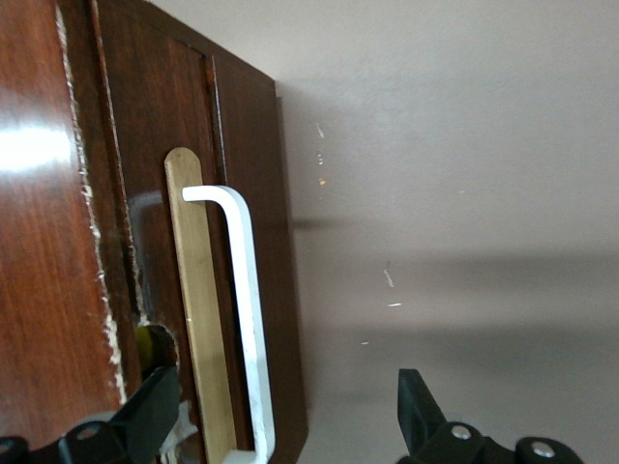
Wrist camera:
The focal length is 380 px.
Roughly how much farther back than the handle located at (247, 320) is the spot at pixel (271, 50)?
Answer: 13.5 cm
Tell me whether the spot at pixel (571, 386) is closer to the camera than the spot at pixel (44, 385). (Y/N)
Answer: N
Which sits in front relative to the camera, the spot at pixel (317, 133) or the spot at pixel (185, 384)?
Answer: The spot at pixel (185, 384)
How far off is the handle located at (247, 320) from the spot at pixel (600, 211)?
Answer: 26.9 cm
